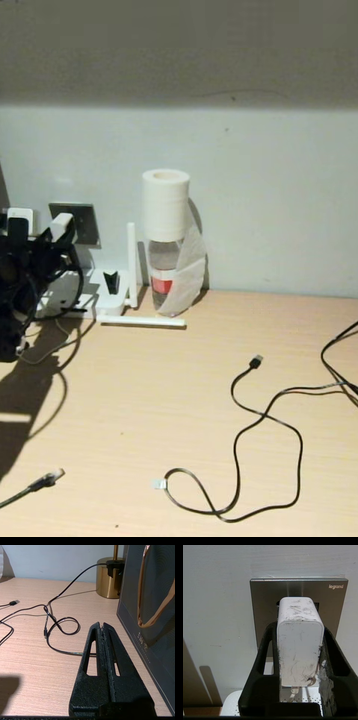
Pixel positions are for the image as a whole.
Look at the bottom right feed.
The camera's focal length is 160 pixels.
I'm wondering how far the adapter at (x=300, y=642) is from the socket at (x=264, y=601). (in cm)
6.0 cm.
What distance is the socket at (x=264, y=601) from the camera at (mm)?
151 mm.
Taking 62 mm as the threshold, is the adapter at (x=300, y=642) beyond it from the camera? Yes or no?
Yes.
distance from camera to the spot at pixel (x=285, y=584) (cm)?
14.0 cm.
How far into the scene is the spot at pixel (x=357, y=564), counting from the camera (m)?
0.135 m.
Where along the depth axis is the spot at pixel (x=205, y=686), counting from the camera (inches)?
9.7 in.
